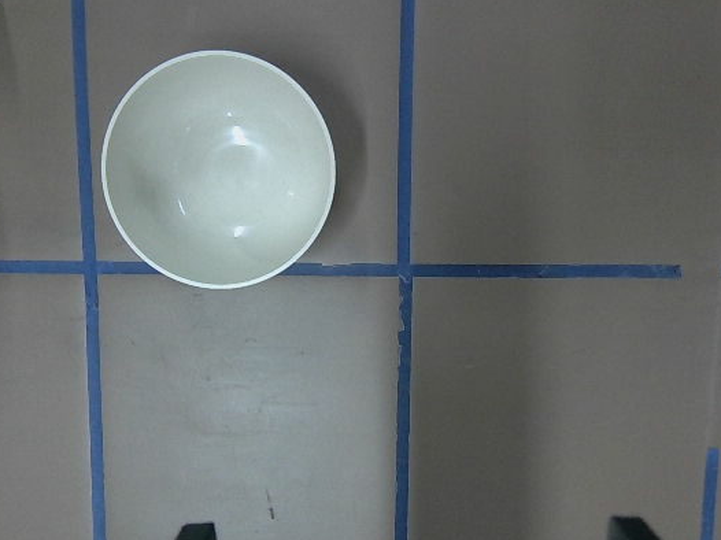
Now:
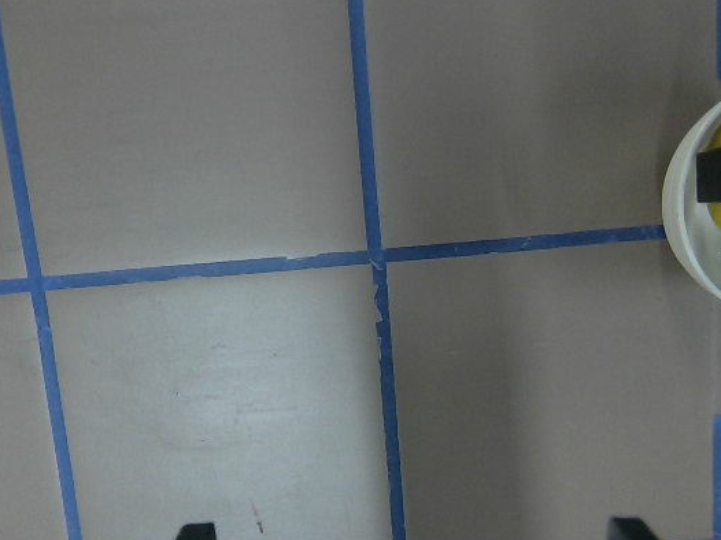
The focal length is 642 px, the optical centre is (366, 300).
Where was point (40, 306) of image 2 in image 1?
[91, 287]
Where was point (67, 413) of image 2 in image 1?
[105, 389]
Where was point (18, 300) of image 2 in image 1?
[72, 281]
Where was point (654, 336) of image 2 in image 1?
[657, 368]
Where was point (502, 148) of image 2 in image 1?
[529, 181]
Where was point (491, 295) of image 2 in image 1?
[507, 315]
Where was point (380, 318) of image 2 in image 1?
[403, 328]
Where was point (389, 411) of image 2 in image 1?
[403, 416]
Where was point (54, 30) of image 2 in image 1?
[132, 39]
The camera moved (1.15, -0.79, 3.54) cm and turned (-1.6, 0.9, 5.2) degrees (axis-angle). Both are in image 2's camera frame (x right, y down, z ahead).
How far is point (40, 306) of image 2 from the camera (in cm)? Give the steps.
Match in image 1: (91, 287)
Lens distortion: small
Corrected for the turn = (91, 287) rotated by (1.6, -0.9, -5.2) degrees = (78, 295)
Disparity in x = 78 - 40 = 38 px
Pixels from centre = 78 - 366 = -288 px
Depth = (focal length × move right - pixels from centre × move ahead) / disparity = (642 × 1.15 - (-288) × 3.54) / 38 = (738.3 - (-1019.52)) / 38 = 1757.82 / 38 = 46.3 cm
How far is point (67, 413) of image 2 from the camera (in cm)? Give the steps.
Match in image 1: (105, 389)
Lens distortion: small
Corrected for the turn = (105, 389) rotated by (1.6, -0.9, -5.2) degrees = (103, 395)
Disparity in x = 103 - 67 = 36 px
Pixels from centre = 103 - 366 = -263 px
Depth = (focal length × move right - pixels from centre × move ahead) / disparity = (642 × 1.15 - (-263) × 3.54) / 36 = (738.3 - (-931.02)) / 36 = 1669.32 / 36 = 46.4 cm
